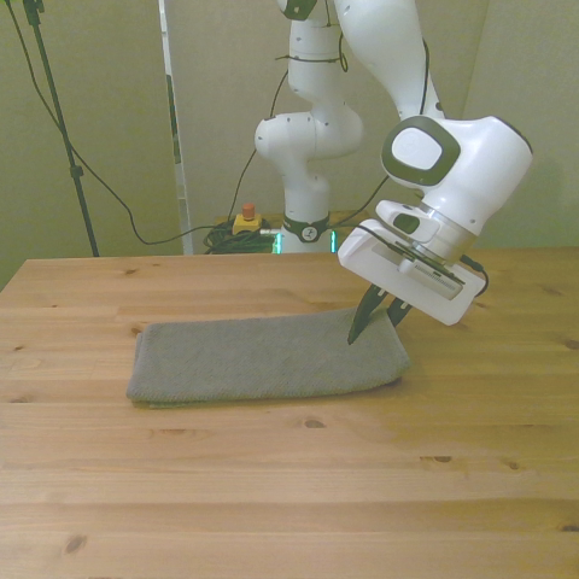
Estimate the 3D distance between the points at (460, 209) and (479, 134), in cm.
9.3
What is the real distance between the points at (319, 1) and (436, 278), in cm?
50.6
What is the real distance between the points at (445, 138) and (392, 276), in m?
0.19
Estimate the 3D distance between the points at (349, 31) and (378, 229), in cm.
31.6
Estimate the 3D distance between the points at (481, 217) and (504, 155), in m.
0.08
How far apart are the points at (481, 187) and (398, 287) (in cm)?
16.3
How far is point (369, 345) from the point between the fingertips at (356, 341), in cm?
2.1
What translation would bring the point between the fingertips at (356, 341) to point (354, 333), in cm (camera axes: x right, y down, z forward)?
-0.8, -1.4, -1.7
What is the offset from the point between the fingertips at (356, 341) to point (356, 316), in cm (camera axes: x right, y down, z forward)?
-0.4, -3.9, -1.6
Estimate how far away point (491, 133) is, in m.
0.57
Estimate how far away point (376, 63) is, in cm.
72.1
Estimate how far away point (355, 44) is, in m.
0.71
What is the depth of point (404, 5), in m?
0.67
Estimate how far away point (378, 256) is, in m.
0.64
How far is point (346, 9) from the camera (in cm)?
69.8
